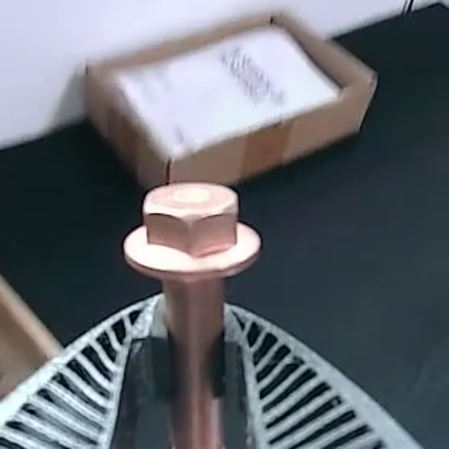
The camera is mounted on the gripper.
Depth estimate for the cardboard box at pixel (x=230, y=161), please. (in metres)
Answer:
About 0.452 metres
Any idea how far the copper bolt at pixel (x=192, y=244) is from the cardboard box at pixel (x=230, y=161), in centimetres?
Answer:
About 34.4 centimetres
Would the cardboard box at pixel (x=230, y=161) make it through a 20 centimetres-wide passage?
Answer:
Yes
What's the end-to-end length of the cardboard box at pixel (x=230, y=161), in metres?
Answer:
About 0.180 metres
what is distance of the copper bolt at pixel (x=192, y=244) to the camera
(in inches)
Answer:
About 4.3 inches
